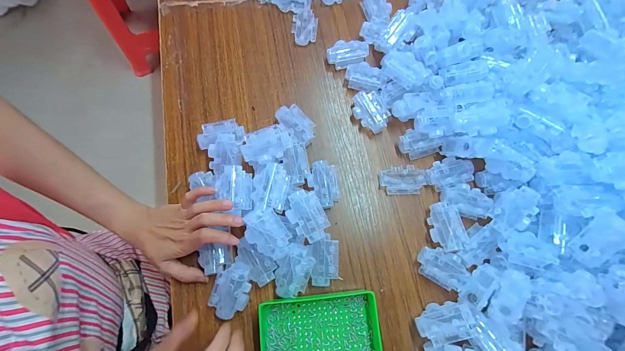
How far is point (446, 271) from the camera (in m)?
0.39
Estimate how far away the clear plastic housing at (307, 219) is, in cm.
37.2
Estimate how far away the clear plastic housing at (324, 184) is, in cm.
42.2
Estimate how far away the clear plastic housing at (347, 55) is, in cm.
48.1
